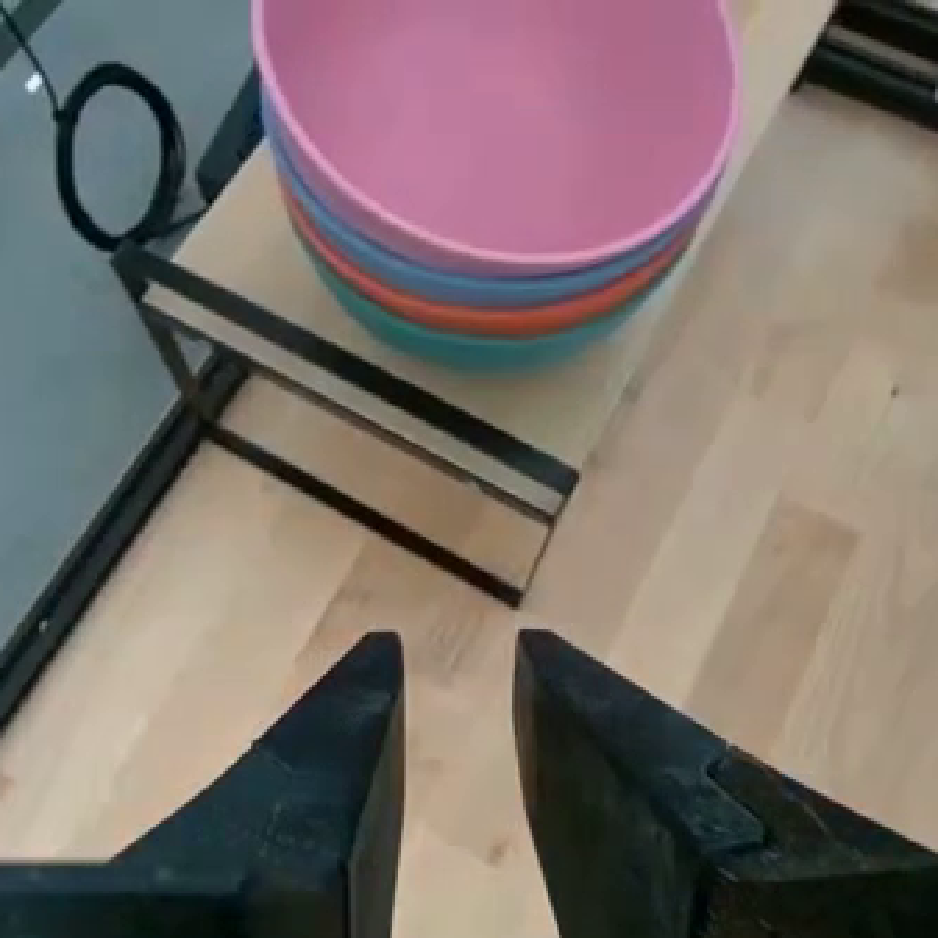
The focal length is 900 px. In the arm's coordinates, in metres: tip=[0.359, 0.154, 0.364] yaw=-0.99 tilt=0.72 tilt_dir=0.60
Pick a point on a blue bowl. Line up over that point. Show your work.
Blue bowl: at (446, 288)
Going straight down, the gripper lands at: (425, 816)
Offset right in the image ~ 0.004 m
Offset up in the image ~ 0.140 m
Image right, in the arm's axes = (cos(yaw), sin(yaw)) = (cos(-0.99), sin(-0.99)) = (0.549, -0.836)
Image up, in the arm's axes = (-sin(yaw), cos(yaw)) = (0.836, 0.549)
Move = offset right * image right + offset up * image up = 0.004 * (0.549, -0.836) + 0.140 * (0.836, 0.549) = (0.119, 0.074) m
Target = tip + move = (0.359, 0.154) + (0.119, 0.074) = (0.478, 0.228) m
Length of the move = sqrt(0.119**2 + 0.074**2) = 0.140 m
Already lined up (within 0.02 m)? 0.140 >= 0.02, so no
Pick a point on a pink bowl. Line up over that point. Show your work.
Pink bowl: at (507, 126)
Going straight down, the gripper lands at: (425, 816)
Offset right in the image ~ 0.029 m
Offset up in the image ~ 0.231 m
Image right, in the arm's axes = (cos(yaw), sin(yaw)) = (cos(-0.99), sin(-0.99)) = (0.549, -0.836)
Image up, in the arm's axes = (-sin(yaw), cos(yaw)) = (0.836, 0.549)
Move = offset right * image right + offset up * image up = 0.029 * (0.549, -0.836) + 0.231 * (0.836, 0.549) = (0.209, 0.103) m
Target = tip + move = (0.359, 0.154) + (0.209, 0.103) = (0.568, 0.257) m
Length of the move = sqrt(0.209**2 + 0.103**2) = 0.233 m
Already lined up (within 0.02 m)? 0.233 >= 0.02, so no
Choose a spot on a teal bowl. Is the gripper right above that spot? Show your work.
Teal bowl: at (471, 352)
Going straight down, the gripper lands at: (425, 816)
Offset right in the image ~ 0.014 m
Offset up in the image ~ 0.139 m
Image right, in the arm's axes = (cos(yaw), sin(yaw)) = (cos(-0.99), sin(-0.99)) = (0.549, -0.836)
Image up, in the arm's axes = (-sin(yaw), cos(yaw)) = (0.836, 0.549)
Move = offset right * image right + offset up * image up = 0.014 * (0.549, -0.836) + 0.139 * (0.836, 0.549) = (0.124, 0.065) m
Target = tip + move = (0.359, 0.154) + (0.124, 0.065) = (0.483, 0.219) m
Length of the move = sqrt(0.124**2 + 0.065**2) = 0.140 m
Lined up (within 0.02 m)? 0.140 >= 0.02, so no
